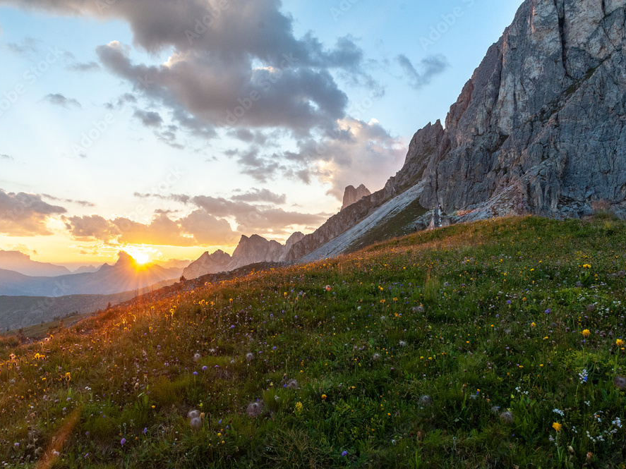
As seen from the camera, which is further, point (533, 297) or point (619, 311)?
point (533, 297)

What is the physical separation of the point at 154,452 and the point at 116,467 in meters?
0.47

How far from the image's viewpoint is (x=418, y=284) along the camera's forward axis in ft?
35.1

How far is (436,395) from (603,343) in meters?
3.25

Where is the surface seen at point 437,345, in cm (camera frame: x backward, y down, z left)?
(-667, 228, -252)

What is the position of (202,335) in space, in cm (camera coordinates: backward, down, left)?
(-742, 240, 262)

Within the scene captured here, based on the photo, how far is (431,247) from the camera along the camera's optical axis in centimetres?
1716

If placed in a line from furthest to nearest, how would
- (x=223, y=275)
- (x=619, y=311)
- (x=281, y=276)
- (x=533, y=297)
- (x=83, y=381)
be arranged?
(x=223, y=275), (x=281, y=276), (x=533, y=297), (x=619, y=311), (x=83, y=381)

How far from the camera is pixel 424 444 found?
14.2 ft

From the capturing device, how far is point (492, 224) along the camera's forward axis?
20394mm

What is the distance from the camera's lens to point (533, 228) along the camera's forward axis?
1792cm

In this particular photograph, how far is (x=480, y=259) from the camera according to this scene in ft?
42.6

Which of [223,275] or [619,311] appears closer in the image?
[619,311]

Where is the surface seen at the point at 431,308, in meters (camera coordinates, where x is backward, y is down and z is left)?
(-8.41, 1.93, -3.04)

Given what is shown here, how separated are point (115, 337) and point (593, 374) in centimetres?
936

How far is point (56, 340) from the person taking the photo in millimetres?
7997

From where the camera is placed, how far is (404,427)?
185 inches

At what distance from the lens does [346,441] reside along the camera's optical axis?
4567 millimetres

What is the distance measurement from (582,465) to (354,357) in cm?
339

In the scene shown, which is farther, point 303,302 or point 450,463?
point 303,302

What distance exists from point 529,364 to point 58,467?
7308 mm

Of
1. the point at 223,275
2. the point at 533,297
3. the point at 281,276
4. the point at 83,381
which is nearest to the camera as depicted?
the point at 83,381

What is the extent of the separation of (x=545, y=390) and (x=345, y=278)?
23.0 ft
